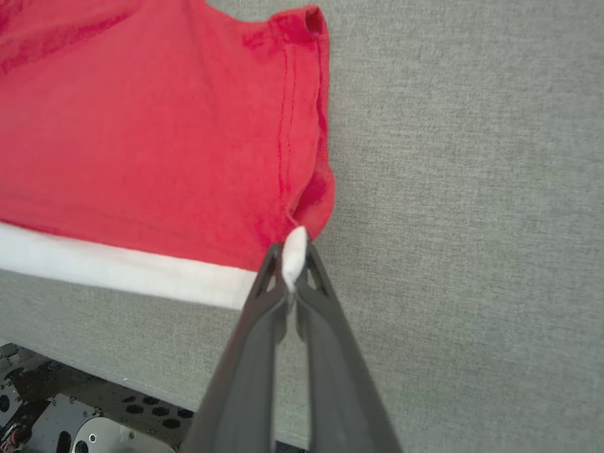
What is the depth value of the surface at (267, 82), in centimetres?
Looks like 16 cm.
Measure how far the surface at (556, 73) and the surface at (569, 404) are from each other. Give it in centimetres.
Looks like 15 cm.
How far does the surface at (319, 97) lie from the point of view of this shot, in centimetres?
I'd say 15 cm.
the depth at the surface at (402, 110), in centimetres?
Around 15 cm.
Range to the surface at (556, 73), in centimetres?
Roughly 15 cm from the viewpoint.
